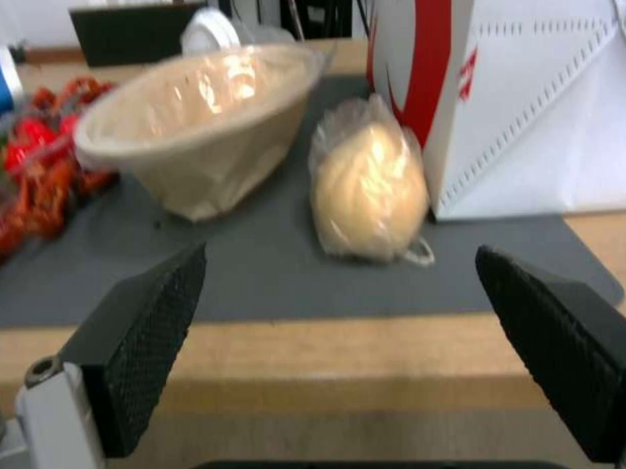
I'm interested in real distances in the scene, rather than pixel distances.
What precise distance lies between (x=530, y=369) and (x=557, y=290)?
20 millimetres

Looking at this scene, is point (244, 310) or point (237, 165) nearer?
point (244, 310)

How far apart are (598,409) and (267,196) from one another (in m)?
0.226

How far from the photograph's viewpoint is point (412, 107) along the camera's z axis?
10.02 inches

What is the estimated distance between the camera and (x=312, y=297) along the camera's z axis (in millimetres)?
187

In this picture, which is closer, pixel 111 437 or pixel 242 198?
pixel 111 437

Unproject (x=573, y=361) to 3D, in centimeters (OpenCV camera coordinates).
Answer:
(6.3, 2.3, 7.8)

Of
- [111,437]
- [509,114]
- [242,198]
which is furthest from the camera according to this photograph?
[242,198]

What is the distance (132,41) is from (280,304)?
62.5 cm

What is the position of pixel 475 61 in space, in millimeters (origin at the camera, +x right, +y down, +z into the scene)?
(89, -72, 179)

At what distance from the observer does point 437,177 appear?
21.6 cm

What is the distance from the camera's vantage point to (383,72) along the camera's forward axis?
325mm

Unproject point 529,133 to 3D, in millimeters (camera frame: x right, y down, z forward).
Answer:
(132, -46, 198)

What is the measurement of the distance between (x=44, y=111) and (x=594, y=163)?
1.701 feet

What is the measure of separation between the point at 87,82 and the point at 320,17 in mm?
2377

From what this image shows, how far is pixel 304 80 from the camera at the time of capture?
0.808ft

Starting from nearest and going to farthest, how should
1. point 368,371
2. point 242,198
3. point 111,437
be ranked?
1. point 111,437
2. point 368,371
3. point 242,198

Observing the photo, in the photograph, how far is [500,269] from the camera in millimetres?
106

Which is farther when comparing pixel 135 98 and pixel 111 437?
pixel 135 98

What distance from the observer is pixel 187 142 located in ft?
0.619

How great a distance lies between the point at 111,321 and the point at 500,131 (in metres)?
0.210

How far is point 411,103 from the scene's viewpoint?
25.6cm

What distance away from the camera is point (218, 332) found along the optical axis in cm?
17.3
